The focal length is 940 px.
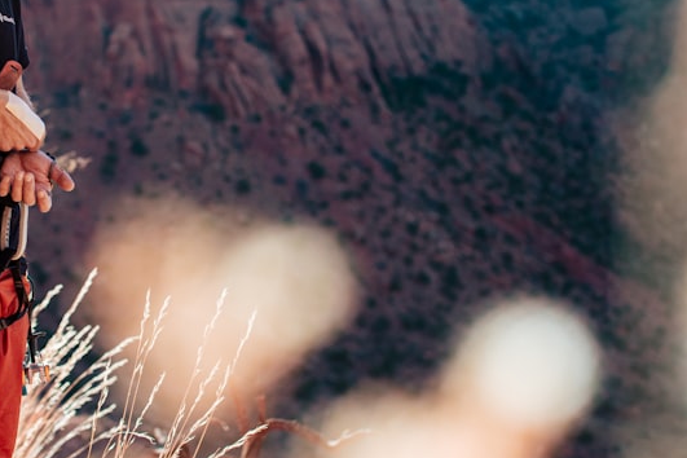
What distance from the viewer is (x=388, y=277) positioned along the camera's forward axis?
27292mm

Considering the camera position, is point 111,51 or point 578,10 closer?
point 111,51

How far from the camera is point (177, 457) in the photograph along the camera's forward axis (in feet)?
8.89

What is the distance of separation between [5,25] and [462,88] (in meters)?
34.0

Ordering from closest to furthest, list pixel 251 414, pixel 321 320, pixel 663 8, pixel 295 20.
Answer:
pixel 251 414, pixel 321 320, pixel 295 20, pixel 663 8

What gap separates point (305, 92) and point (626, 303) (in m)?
11.9

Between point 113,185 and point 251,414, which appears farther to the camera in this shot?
point 113,185

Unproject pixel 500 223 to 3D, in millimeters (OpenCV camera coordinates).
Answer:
(4865, -216, 30414)

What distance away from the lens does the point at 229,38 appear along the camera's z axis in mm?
30937

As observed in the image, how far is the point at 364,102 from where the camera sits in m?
32.8

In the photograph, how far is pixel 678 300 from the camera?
29.7m

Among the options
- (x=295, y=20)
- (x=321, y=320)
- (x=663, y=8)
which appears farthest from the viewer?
(x=663, y=8)

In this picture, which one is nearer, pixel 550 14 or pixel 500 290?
pixel 500 290

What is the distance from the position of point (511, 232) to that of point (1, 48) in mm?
28418

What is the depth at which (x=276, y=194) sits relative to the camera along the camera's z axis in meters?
28.1

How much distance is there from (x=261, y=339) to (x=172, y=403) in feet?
13.9

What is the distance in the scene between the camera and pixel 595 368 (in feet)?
87.2

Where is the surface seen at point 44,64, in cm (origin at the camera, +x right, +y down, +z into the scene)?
(-969, -533, 2957)

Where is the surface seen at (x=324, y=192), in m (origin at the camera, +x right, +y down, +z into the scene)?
(-0.61, -1.13, 28.90)

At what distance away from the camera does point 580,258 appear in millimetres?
29909

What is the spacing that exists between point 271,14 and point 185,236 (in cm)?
1006

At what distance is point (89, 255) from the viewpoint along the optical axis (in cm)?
2500

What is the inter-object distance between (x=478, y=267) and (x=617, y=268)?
4857 millimetres
